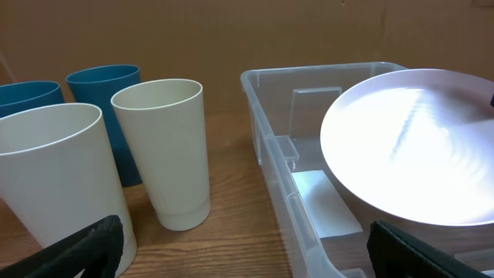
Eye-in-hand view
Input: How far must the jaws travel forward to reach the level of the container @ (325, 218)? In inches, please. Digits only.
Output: 6.1
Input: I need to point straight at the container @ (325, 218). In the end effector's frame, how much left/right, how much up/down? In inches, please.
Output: right 3.6 and down 5.6
